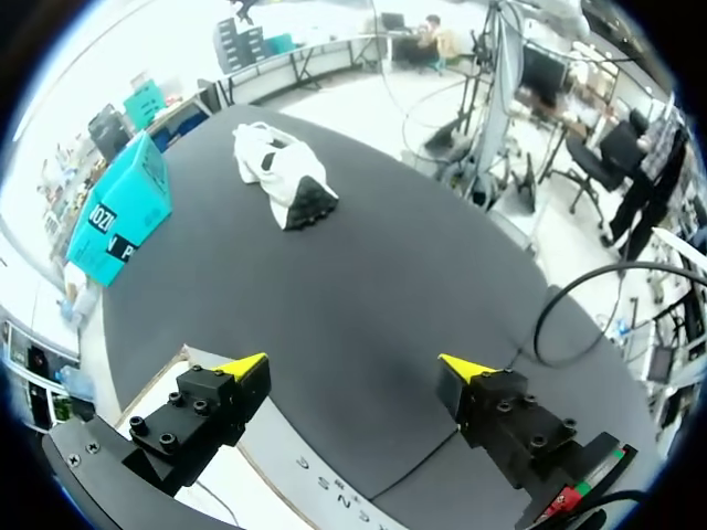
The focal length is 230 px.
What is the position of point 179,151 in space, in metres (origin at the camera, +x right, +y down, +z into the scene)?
(-0.630, -0.429, 0.581)

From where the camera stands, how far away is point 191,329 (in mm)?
264

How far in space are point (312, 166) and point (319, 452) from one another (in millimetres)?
328

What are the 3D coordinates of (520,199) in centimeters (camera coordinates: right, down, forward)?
(77.9, -33.6, 85.4)

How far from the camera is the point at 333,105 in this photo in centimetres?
215.6

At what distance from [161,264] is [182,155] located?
49.0cm

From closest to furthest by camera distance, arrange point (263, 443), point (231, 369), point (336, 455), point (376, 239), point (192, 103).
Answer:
point (231, 369), point (263, 443), point (336, 455), point (376, 239), point (192, 103)

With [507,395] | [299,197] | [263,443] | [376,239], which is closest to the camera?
[507,395]

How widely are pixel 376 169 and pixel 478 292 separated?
0.255 meters

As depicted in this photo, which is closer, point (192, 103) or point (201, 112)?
point (192, 103)

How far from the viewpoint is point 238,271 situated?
0.984ft

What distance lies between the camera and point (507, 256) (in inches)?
10.58

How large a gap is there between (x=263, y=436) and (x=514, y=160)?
2082 millimetres

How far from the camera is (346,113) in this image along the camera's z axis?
6.620 ft

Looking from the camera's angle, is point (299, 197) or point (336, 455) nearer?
point (336, 455)

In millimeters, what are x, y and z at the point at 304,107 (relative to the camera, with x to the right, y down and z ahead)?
(-590, -1925, 2217)

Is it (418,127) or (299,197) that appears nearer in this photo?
(299,197)

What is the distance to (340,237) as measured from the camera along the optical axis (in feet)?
1.006

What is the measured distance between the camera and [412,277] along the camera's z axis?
0.270 metres

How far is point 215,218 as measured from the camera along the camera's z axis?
1.185ft

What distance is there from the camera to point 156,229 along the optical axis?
15.13 inches

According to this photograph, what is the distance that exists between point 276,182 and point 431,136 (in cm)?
105.8

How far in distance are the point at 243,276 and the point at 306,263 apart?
9.2 cm
